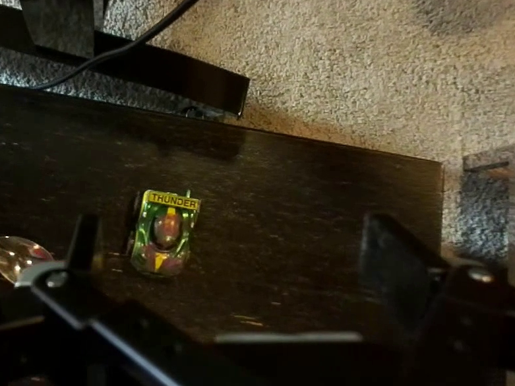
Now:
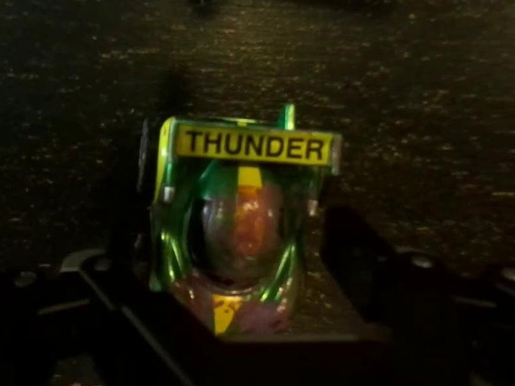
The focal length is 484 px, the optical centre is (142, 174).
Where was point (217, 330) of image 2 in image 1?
[156, 266]
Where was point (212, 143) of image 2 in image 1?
[160, 198]
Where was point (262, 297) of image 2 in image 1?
[173, 255]
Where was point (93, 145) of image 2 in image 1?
[117, 198]
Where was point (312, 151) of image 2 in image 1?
[192, 204]
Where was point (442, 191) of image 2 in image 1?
[250, 231]
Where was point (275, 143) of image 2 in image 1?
[180, 200]
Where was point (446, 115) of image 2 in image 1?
[253, 202]
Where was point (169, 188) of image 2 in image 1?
[145, 212]
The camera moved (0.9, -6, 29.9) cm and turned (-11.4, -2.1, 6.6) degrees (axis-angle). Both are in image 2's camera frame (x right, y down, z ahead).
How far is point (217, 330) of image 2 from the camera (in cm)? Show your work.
In image 1: (156, 266)
Lens distortion: small
With the camera's turn undone = (156, 266) rotated by (11.4, 2.1, -6.6) degrees = (178, 166)
Shift in y = 166 - 330 = -164 px
Pixels from centre = 166 - 174 = -8 px
Depth = (focal length * move down - pixels from centre * move ahead) / shift = (484 * (-6) - (-8) * 29.9) / (-164) = (-2904 - (-239.2)) / (-164) = -2664.8 / (-164) = 16.2 cm
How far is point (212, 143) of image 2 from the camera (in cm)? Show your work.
In image 1: (160, 198)
Lens distortion: small
With the camera's turn undone = (160, 198) rotated by (11.4, 2.1, -6.6) degrees = (175, 98)
Shift in y = 98 - 143 = -45 px
Pixels from centre = 98 - 174 = -76 px
Depth = (focal length * move down - pixels from centre * move ahead) / shift = (484 * (-6) - (-76) * 29.9) / (-45) = (-2904 - (-2272.4)) / (-45) = -631.6 / (-45) = 14.0 cm
